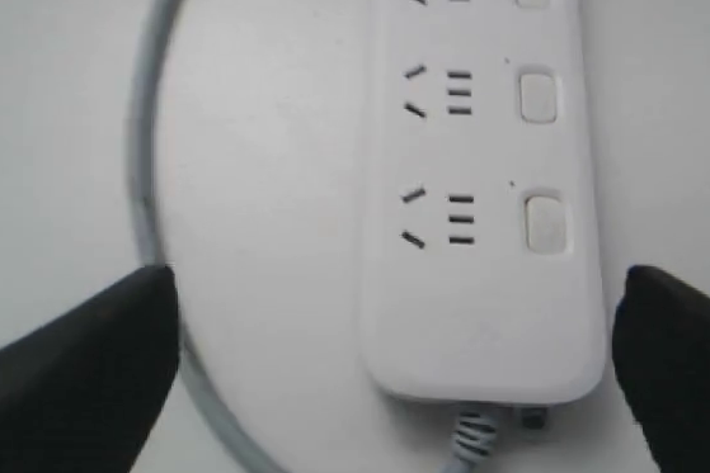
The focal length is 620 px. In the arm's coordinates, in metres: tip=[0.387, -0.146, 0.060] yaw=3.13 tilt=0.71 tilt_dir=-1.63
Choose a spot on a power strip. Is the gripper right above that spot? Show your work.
Power strip: pixel (484, 311)
Going straight down, the gripper lands at: (393, 354)
Offset right in the image ≈ 0.026 m
Offset up in the image ≈ 0.012 m
Image right, in the arm's axes = (cos(yaw), sin(yaw)) = (cos(3.13), sin(3.13)) = (-1.000, 0.012)
Image up, in the arm's axes = (-sin(yaw), cos(yaw)) = (-0.012, -1.000)
Move = offset right × image right + offset up × image up = 0.026 × (-1.000, 0.012) + 0.012 × (-0.012, -1.000) = (-0.026, -0.012) m
New position = tip + move = (0.387, -0.146) + (-0.026, -0.012) = (0.361, -0.158) m
Length of the move = √((-0.026)² + (-0.012)²) = 0.029 m
Lined up (within 0.02 m)? 0.029 ≥ 0.02, so no
